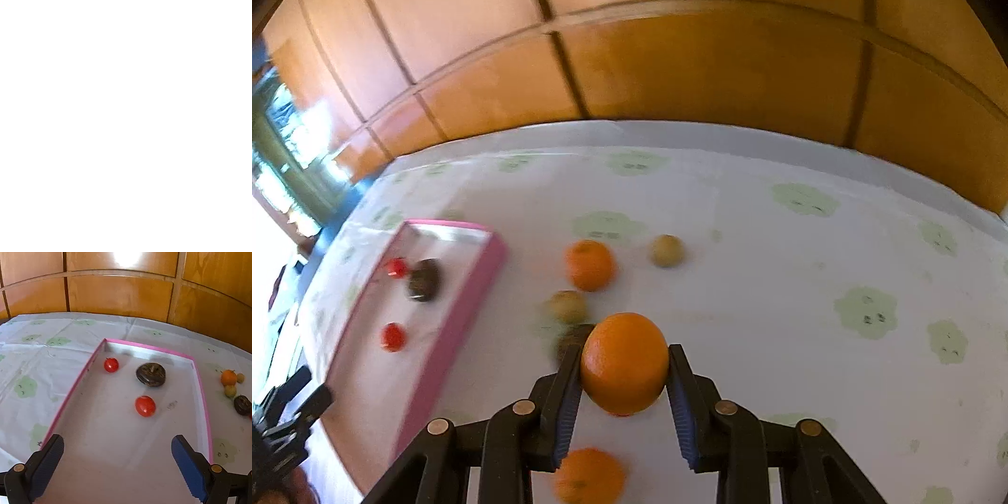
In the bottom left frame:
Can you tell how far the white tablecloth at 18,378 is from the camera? 25 cm.
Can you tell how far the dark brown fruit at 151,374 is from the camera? 24 cm.
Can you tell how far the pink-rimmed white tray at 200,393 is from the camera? 22 cm.
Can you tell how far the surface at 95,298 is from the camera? 49 cm.
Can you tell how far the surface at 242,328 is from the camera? 42 cm.
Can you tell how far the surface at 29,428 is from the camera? 18 cm.
